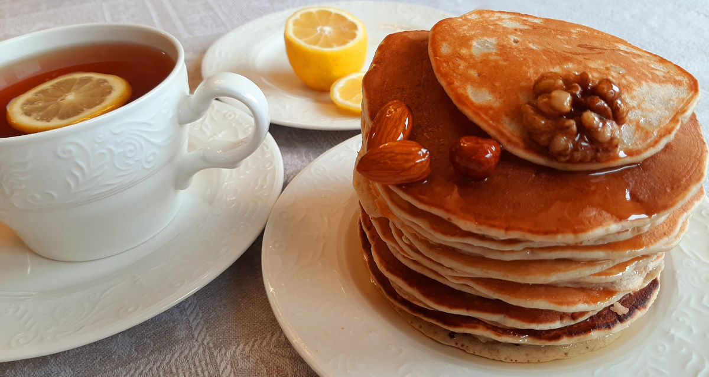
1. Camera-wise, the top pancake located at x=543, y=46 or the hazelnut located at x=475, y=156, which is closer?
hazelnut
2. Looking at the almond located at x=396, y=163, how wide is it in cm? Number only.
1.3
3. Along whichever side is longest, how long is the lemon slice in tea located at x=67, y=100 in cm? Number only.
5.1
4. How long do you think the top pancake located at x=543, y=46 is in cm? Number only.
9.3
5. Give your best guess for how wide the walnut half located at x=575, y=117 is. Measure in cm. Number only.
2.8
6. What's the span of the almond located at x=396, y=163 along its longest direction in cm? Number only.
2.3
7. To grasp the hazelnut located at x=475, y=156, what opening width is needed in cm? Number only.
1.5
